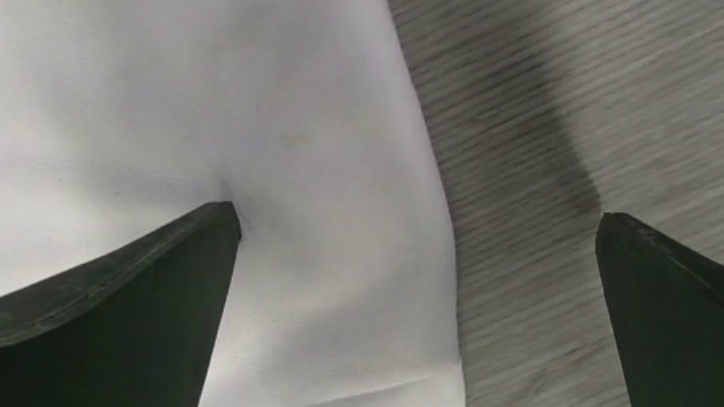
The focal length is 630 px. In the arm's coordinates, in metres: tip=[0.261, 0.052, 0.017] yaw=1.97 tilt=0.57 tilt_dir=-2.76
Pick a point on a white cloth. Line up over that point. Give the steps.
White cloth: pixel (153, 34)
Going straight down, the gripper lands at: (414, 218)
Error right in the image ≈ -0.057 m
Error up in the image ≈ 0.045 m
Image right, in the arm's axes = (cos(yaw), sin(yaw)) = (cos(1.97), sin(1.97)) = (-0.389, 0.921)
Image up, in the arm's axes = (-sin(yaw), cos(yaw)) = (-0.921, -0.389)
Move = error right × image right + error up × image up = -0.057 × (-0.389, 0.921) + 0.045 × (-0.921, -0.389) = (-0.019, -0.070) m
New position = tip + move = (0.261, 0.052) + (-0.019, -0.070) = (0.242, -0.018) m
Length of the move = √((-0.019)² + (-0.070)²) = 0.073 m
Lined up before moving (within 0.02 m)? 0.073 ≥ 0.02, so no
